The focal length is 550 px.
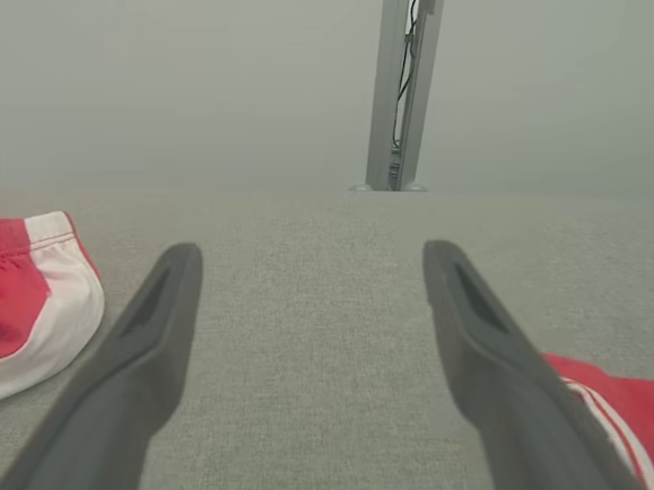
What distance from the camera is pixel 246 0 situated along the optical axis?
0.623 metres

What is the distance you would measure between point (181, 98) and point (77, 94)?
129mm

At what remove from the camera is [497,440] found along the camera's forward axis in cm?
7.5

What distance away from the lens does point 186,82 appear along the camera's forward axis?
672 mm

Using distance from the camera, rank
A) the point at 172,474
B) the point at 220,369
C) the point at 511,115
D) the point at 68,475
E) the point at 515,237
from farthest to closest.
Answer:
the point at 511,115, the point at 515,237, the point at 220,369, the point at 172,474, the point at 68,475

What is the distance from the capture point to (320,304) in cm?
30.4

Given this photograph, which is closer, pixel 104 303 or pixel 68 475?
pixel 68 475

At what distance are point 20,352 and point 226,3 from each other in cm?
51.2

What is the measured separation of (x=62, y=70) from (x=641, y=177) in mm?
773

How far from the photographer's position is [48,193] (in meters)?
0.435

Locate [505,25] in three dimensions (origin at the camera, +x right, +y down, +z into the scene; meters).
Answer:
(0.214, -0.264, 0.654)

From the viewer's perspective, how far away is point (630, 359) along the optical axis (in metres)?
0.277

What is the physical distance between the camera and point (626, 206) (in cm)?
44.8

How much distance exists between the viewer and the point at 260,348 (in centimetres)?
27.4

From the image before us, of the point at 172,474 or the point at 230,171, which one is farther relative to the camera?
the point at 230,171

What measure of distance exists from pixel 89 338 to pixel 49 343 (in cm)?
2.5

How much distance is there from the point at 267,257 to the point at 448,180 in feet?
1.541

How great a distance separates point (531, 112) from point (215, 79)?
40.5 cm

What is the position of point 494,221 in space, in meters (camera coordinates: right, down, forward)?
(0.122, -0.017, 0.407)

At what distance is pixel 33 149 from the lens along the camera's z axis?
71.1 centimetres

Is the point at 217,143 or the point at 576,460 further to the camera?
the point at 217,143

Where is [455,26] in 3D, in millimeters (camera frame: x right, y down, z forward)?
(154, -262, 653)

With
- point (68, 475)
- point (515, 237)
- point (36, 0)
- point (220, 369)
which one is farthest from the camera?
point (36, 0)
